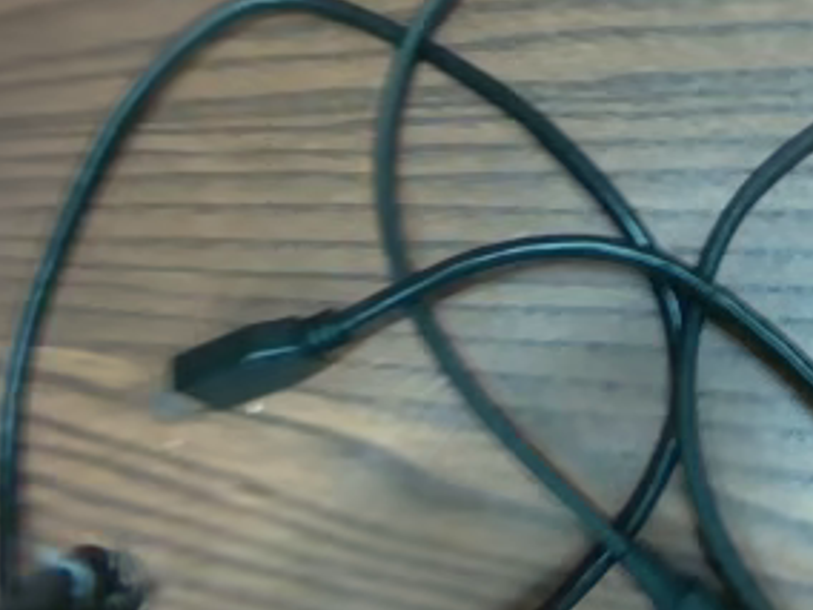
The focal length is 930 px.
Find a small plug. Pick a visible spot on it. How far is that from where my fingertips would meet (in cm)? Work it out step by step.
Where the fingertips would meet: pixel (505, 603), depth ≈ 9.5 cm
Small plug: pixel (264, 356), depth ≈ 18.8 cm
Ahead = object depth - fingertip depth = 18.8 - 9.5 = 9.3 cm
Right of the fingertips ≈ -4.9 cm
Down from the fingertips ≈ -1.6 cm
Straight-line distance = √(ahead² + right² + down²) = √(9.3² + (-4.9)² + (-1.6)²) = 10.6 cm
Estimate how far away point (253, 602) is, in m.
0.190
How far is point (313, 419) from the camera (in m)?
0.195
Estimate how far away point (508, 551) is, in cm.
18.3
